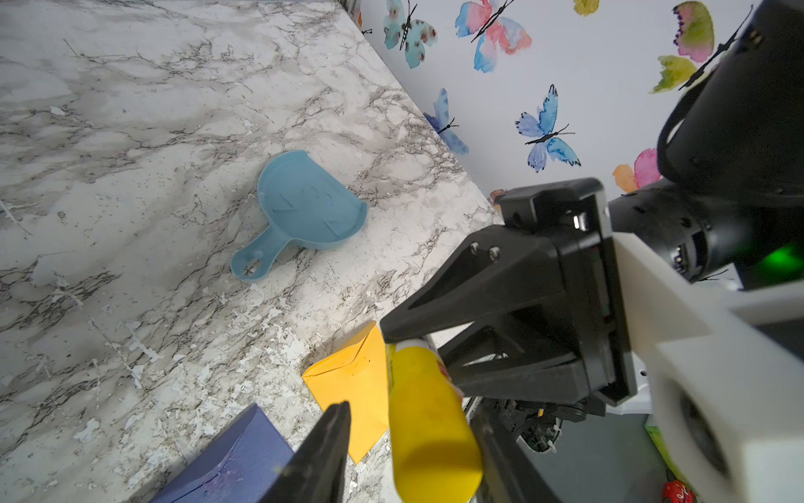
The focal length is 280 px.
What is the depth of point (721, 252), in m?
0.12
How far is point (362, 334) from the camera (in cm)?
36.8
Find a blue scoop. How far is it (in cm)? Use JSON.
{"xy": [316, 213], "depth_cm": 40.2}
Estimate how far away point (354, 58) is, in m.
0.57
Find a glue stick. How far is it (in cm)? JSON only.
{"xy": [434, 444], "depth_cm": 7.8}
